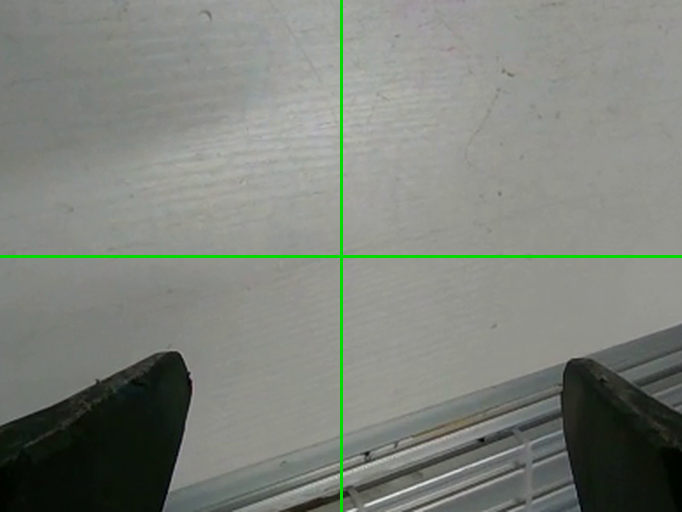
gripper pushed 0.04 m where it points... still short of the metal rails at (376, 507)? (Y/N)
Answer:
Y
